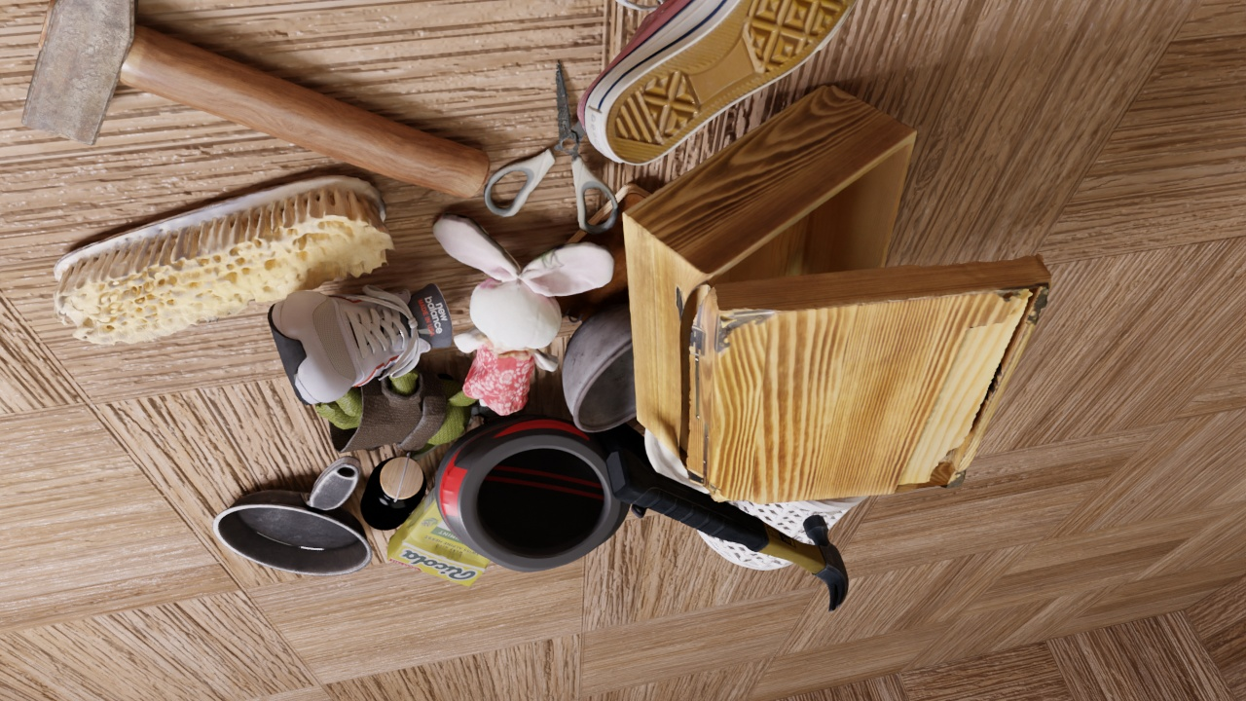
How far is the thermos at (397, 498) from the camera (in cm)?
99.3
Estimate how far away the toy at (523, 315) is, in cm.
80.0
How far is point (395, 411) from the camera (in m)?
0.871
